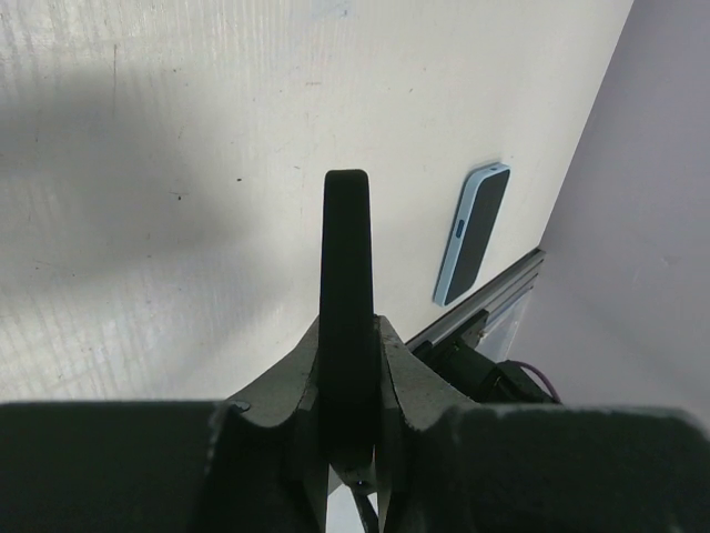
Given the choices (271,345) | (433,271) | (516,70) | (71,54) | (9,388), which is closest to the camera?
(71,54)

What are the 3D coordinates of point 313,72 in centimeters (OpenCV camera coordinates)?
(-2.2, -9.9, 21.5)

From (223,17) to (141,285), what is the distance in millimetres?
120

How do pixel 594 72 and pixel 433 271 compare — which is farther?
pixel 594 72

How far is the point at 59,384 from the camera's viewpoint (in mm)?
193

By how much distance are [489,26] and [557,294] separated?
1.846 ft

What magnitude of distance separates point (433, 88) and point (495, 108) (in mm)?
103

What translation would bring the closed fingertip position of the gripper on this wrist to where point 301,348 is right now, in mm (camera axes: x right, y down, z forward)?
(-13, 2, -39)

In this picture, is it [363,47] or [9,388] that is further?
[363,47]

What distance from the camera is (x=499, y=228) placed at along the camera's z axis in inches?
20.29

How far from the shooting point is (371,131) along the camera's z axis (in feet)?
0.877

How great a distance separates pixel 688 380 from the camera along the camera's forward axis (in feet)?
2.156

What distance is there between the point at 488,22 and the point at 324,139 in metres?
0.163

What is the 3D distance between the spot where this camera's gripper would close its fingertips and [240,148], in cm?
10.8

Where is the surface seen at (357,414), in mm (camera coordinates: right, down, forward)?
(0, 30, 92)

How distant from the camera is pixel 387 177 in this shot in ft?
0.992

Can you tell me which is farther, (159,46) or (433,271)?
(433,271)

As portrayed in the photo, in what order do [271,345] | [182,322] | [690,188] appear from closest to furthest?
[182,322]
[271,345]
[690,188]

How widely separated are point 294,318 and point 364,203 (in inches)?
7.76

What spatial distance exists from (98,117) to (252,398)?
0.132 m

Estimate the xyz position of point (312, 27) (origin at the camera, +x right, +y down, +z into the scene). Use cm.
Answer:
(-2.1, -11.5, 20.2)

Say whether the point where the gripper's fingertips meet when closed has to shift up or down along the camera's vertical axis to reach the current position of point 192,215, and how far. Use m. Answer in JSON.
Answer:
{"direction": "up", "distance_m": 0.044}

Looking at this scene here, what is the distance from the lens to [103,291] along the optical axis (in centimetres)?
18.7

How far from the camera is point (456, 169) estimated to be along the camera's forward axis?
14.55 inches

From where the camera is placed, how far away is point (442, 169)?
352 mm

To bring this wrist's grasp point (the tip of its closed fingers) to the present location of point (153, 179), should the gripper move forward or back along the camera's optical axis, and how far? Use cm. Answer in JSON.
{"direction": "forward", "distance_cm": 3.1}

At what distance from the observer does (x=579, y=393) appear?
31.45 inches
